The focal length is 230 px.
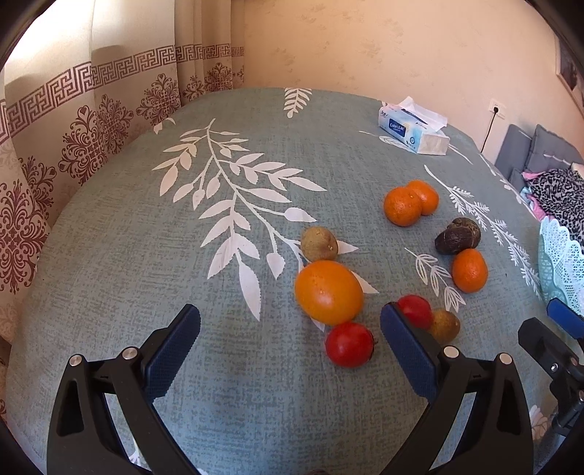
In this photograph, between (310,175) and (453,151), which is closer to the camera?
(310,175)

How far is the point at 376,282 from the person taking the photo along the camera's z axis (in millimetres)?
161

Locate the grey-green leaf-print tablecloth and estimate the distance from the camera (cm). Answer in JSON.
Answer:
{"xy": [127, 255], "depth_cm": 15.6}

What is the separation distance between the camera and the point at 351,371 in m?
0.12

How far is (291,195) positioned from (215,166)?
10.5cm

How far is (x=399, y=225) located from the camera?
0.20 m

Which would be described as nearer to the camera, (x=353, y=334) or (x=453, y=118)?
(x=353, y=334)

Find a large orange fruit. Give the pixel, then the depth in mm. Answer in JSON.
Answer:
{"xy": [328, 292], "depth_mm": 122}

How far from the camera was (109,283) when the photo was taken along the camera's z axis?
0.444 ft

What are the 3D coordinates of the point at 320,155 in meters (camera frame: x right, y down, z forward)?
(0.040, -0.112, 0.277)

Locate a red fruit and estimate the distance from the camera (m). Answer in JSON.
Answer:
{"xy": [349, 344], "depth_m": 0.108}

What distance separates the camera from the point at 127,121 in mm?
353

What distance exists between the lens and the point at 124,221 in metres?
0.18

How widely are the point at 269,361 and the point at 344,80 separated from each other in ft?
3.85

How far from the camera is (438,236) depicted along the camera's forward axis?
6.89 inches

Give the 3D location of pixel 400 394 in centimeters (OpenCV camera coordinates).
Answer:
(6.8, 9.4, 10.3)

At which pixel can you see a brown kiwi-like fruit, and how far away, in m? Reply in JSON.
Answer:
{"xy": [319, 243], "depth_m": 0.157}

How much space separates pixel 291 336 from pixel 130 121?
0.54 m

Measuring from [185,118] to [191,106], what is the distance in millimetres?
75

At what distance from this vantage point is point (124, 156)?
254 millimetres

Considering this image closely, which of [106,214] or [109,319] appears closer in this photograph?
[109,319]
